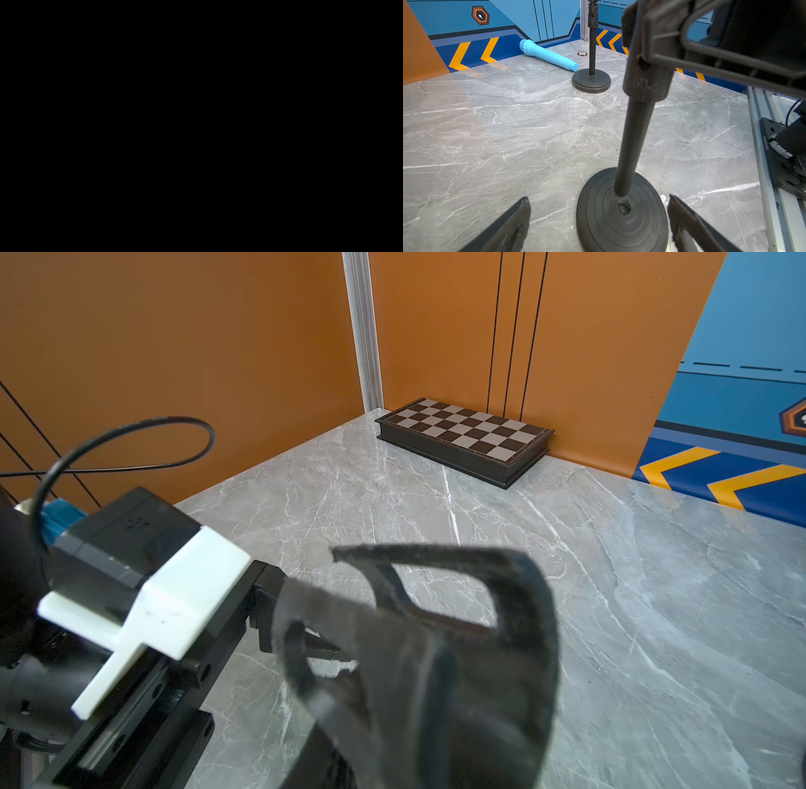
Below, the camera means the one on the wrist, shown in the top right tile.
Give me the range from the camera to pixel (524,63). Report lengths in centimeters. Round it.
47 centimeters.
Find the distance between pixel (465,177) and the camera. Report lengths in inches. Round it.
8 inches.
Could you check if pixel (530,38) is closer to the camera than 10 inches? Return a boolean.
False
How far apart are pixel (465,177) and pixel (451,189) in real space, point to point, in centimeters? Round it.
2 centimeters.
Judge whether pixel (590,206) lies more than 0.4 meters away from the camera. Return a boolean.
False
